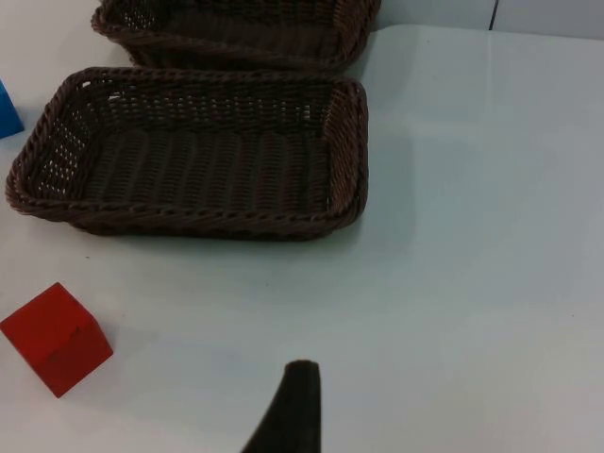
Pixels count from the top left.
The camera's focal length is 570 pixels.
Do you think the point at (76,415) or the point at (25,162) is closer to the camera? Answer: the point at (76,415)
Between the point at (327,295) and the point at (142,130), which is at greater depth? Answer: the point at (142,130)
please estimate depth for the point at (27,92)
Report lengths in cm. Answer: 65.4 cm
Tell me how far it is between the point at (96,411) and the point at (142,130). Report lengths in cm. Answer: 29.2 cm
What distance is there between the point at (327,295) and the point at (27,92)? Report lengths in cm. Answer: 43.4 cm
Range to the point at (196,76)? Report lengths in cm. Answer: 55.8 cm
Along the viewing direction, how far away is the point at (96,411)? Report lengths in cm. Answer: 41.0 cm
